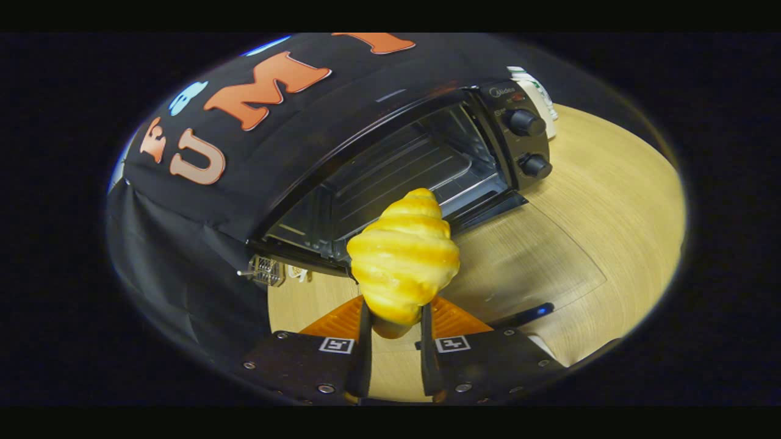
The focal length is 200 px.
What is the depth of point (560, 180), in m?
0.203
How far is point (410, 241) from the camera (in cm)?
11.1
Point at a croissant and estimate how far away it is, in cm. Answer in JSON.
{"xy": [403, 262], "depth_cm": 10.6}
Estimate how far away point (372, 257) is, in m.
0.110
